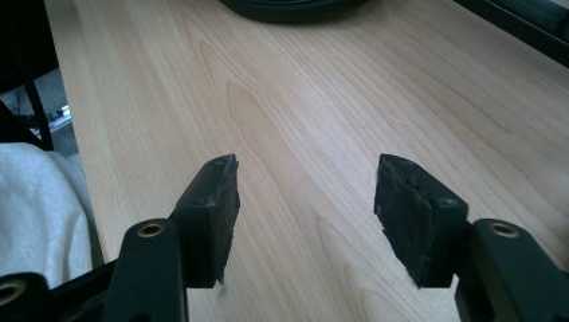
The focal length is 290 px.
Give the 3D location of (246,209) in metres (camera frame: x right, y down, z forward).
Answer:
(-0.023, 0.031, 0.181)

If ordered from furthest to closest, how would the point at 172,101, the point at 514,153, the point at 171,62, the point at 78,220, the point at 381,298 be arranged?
the point at 171,62 > the point at 172,101 > the point at 78,220 > the point at 514,153 > the point at 381,298

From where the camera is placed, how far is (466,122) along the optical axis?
184mm

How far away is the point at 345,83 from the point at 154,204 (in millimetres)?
157

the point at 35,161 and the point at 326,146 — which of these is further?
the point at 35,161

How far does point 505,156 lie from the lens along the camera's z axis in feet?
0.561

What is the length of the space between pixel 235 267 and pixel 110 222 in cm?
9.4

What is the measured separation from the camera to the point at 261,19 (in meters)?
0.255

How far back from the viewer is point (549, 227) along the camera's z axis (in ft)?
0.495

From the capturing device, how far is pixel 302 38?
0.240m

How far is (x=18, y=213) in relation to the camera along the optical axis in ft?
0.682

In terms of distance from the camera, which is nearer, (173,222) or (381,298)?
(173,222)

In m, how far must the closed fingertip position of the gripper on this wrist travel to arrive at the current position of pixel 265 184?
0.078

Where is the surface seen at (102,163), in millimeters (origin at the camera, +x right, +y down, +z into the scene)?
(-135, 2, 216)

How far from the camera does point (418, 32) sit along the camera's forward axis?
224 millimetres

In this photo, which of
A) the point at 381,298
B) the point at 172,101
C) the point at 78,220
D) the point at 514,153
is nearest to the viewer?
the point at 381,298

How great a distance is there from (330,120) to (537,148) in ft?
0.402

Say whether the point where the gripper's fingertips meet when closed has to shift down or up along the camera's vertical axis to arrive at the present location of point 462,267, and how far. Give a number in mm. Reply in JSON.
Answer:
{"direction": "down", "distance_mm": 19}

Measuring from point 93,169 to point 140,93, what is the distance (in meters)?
0.072

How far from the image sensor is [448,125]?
0.608 ft

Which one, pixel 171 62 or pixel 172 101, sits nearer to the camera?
pixel 172 101

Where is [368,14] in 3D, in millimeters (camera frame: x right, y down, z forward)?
(70, -122, 241)

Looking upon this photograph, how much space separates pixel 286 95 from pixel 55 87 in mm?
1319

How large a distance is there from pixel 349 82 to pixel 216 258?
172 mm

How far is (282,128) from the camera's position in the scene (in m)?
0.204

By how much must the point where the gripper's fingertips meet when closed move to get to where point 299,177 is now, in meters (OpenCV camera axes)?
(0.001, 0.004, 0.073)

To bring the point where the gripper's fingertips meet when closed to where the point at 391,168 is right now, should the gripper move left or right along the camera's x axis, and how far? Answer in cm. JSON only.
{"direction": "right", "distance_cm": 2.4}
